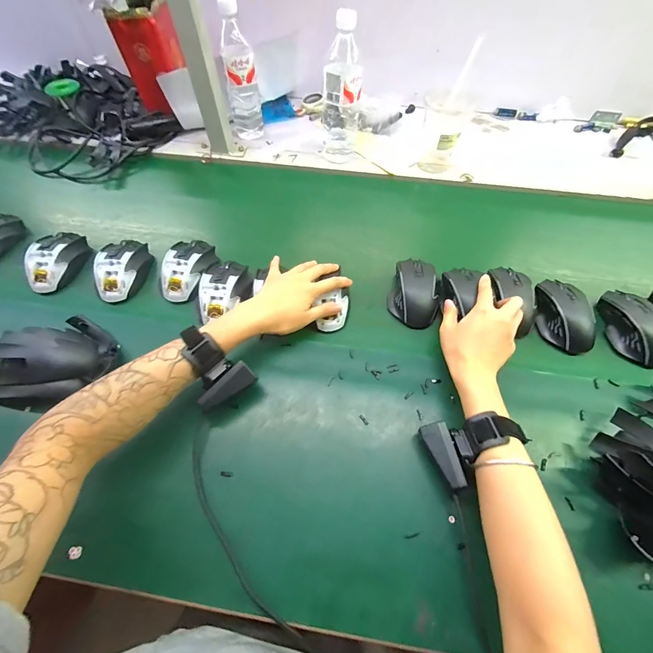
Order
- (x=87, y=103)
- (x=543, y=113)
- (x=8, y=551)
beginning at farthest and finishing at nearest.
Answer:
(x=543, y=113) > (x=87, y=103) > (x=8, y=551)

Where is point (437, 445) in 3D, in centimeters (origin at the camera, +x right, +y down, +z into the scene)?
(12.1, 12.9, 35.9)

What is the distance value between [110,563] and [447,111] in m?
0.802

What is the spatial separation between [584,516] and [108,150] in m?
0.954

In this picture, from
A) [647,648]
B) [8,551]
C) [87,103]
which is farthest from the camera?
[87,103]

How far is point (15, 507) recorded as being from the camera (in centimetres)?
23.4

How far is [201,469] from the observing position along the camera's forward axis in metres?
0.371

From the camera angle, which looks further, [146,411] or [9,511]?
[146,411]

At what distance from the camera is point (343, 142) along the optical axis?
0.654m

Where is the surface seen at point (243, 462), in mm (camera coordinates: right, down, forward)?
(-95, 156, 378)

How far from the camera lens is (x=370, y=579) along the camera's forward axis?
1.073 ft

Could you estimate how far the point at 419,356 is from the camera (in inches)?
17.81

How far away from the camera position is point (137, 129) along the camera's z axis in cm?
68.1

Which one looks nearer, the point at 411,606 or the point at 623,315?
the point at 411,606

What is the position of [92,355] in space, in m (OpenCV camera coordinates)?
(-0.310, 0.038, 0.437)

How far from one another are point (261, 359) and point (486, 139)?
0.701 metres

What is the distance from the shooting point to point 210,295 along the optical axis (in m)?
0.473

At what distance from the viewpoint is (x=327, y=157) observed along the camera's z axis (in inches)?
26.86

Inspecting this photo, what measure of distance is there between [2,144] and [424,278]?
3.216ft

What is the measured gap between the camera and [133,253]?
0.513m

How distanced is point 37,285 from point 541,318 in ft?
2.453

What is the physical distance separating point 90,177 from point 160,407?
0.557 meters

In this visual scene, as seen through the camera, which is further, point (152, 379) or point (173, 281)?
point (173, 281)
